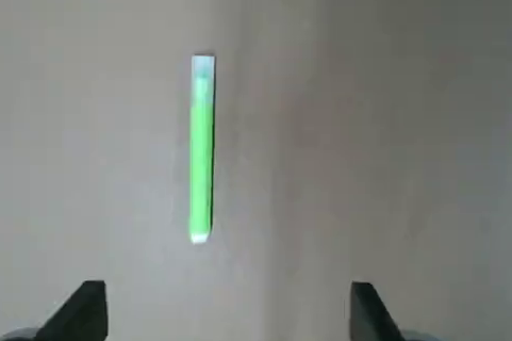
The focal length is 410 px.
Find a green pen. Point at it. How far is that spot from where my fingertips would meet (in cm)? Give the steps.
Where the fingertips would meet: at (231, 288), depth ≈ 15.6 cm
Green pen: at (200, 149), depth ≈ 29.4 cm
Ahead = object depth − fingertip depth = 29.4 − 15.6 = 13.8 cm
Right of the fingertips ≈ -2.9 cm
Down from the fingertips ≈ -5.4 cm
Straight-line distance = √(ahead² + right² + down²) = √(13.8² + (-2.9)² + (-5.4)²) = 15.1 cm
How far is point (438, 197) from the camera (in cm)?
29.6
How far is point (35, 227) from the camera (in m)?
0.314
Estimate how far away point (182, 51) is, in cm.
28.5
